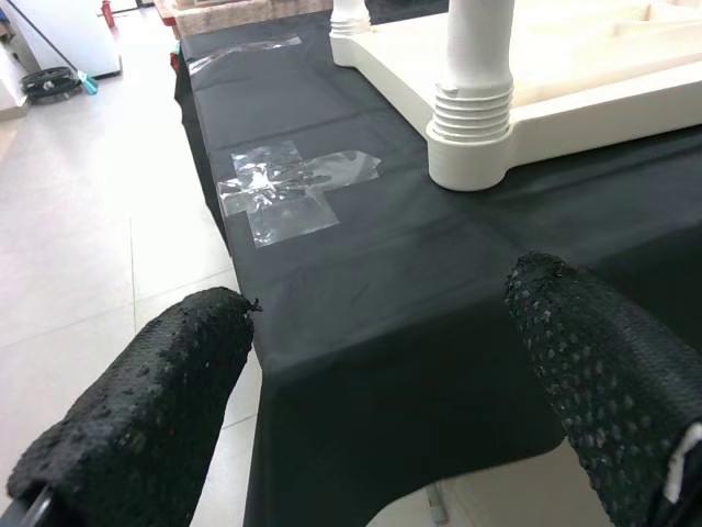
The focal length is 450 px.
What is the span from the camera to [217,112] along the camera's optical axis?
495 mm

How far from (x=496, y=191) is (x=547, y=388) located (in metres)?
0.25

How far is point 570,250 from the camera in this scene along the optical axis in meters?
0.25

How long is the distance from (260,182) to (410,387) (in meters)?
0.21

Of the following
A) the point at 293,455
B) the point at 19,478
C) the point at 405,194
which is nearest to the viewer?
the point at 19,478

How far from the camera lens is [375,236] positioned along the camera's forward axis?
0.935 feet

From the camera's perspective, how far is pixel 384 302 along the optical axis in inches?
9.36

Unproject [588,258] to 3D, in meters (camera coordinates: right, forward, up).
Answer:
(0.129, 0.248, 0.003)

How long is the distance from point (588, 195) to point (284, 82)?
0.40 metres

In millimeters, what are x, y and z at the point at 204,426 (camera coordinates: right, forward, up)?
(-26, 75, -27)

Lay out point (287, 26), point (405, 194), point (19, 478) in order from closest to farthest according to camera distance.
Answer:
point (19, 478) < point (405, 194) < point (287, 26)

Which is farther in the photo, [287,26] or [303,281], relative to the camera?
[287,26]

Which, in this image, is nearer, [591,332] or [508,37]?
[591,332]

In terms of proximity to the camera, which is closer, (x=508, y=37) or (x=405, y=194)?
(x=508, y=37)

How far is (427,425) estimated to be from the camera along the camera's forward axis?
0.24m

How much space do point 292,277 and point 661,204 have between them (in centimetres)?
23.5

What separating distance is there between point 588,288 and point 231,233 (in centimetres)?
25.9

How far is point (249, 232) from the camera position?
303mm

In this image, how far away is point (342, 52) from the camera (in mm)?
558

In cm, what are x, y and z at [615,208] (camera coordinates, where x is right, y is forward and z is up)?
(16.5, 28.2, 3.6)

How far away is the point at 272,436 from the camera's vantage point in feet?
0.71

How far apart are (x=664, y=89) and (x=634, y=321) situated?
12.97 inches

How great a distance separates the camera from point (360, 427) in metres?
0.23
